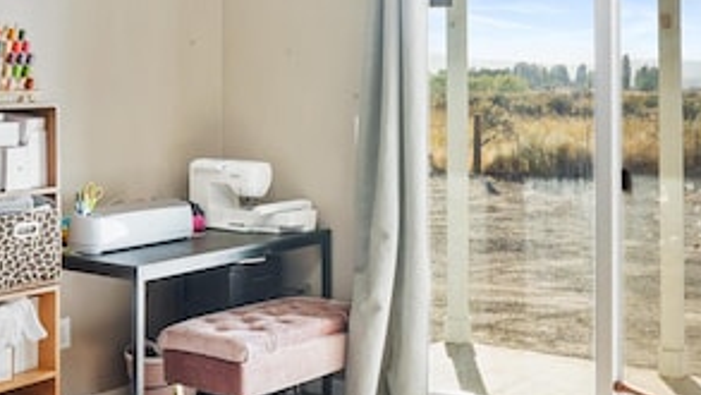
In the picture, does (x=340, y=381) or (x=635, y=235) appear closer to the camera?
(x=635, y=235)

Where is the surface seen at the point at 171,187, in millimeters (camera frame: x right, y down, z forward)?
(-799, -47, 4616)

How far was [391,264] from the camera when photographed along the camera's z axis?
160 inches

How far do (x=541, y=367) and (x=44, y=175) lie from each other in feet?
6.75

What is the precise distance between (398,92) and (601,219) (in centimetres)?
94

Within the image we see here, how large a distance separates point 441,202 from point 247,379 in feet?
3.77

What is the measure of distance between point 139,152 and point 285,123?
0.65 meters

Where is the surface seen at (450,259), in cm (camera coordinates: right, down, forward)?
(43, 26, 430)

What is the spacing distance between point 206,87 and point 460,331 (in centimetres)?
161

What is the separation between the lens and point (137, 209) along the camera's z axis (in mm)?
4020

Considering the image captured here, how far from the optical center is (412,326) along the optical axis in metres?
4.09

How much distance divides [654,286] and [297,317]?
1380mm

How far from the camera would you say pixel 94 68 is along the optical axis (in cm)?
424

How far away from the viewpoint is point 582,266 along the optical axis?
13.0 ft

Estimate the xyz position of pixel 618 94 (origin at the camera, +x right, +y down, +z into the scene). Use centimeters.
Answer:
(102, -39, 378)

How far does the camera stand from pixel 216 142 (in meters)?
4.80

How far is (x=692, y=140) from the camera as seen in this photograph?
12.0ft

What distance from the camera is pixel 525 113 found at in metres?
4.06

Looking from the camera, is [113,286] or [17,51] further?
[113,286]

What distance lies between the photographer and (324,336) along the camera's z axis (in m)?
4.01
